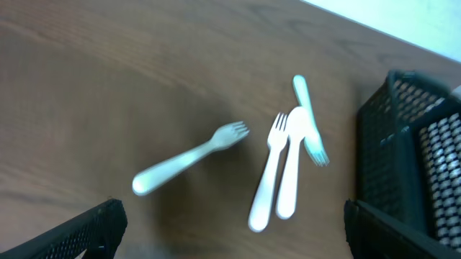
How far is the fingertip position from the white plastic fork seen at [260, 212]?
A: 19.2 cm B: 10.3 cm
A
